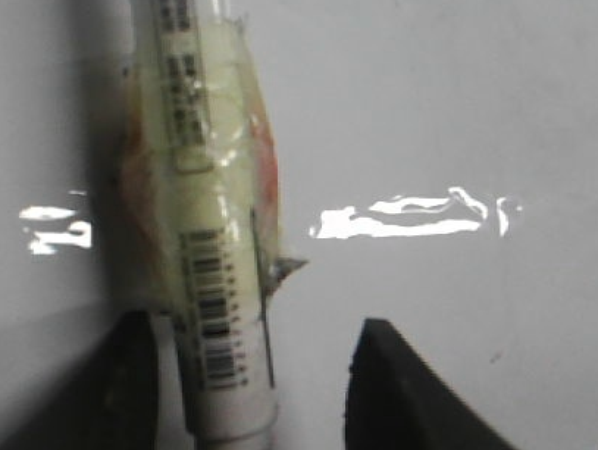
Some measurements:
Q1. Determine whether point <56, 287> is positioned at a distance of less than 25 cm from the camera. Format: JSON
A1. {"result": true}

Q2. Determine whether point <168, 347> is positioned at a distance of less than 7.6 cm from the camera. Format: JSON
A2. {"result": false}

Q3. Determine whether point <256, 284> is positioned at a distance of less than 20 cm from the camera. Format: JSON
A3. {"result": true}

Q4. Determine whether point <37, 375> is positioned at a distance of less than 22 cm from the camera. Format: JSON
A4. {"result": true}

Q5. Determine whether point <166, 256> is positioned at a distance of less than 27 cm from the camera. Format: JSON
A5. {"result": true}

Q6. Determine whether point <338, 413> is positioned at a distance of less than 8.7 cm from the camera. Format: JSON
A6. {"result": false}

